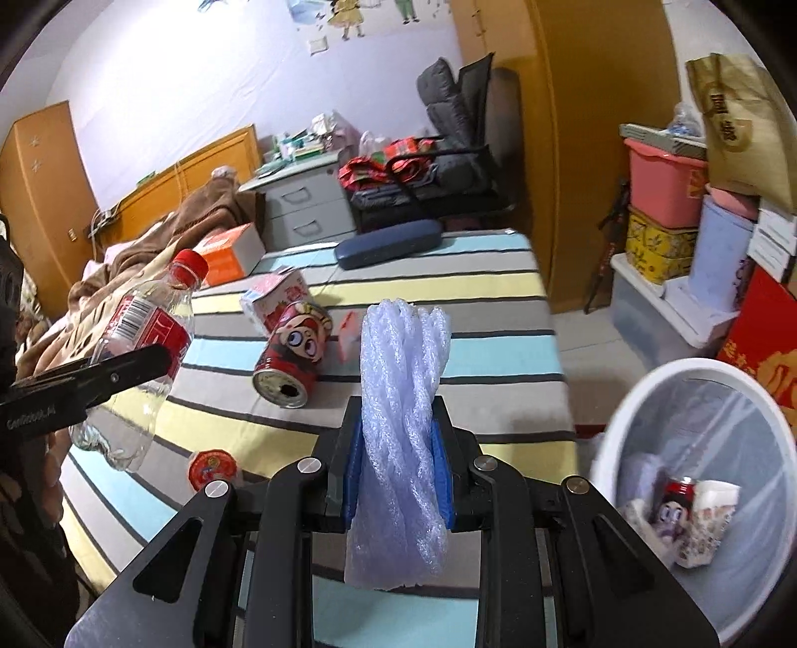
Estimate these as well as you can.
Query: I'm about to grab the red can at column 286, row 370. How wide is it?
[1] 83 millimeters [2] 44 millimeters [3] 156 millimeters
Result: 2
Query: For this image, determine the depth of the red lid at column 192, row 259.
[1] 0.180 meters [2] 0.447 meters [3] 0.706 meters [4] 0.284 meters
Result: 1
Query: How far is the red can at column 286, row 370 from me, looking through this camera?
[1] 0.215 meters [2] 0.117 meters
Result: 1
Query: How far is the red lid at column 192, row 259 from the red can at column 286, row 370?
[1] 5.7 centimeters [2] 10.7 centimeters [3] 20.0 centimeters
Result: 2
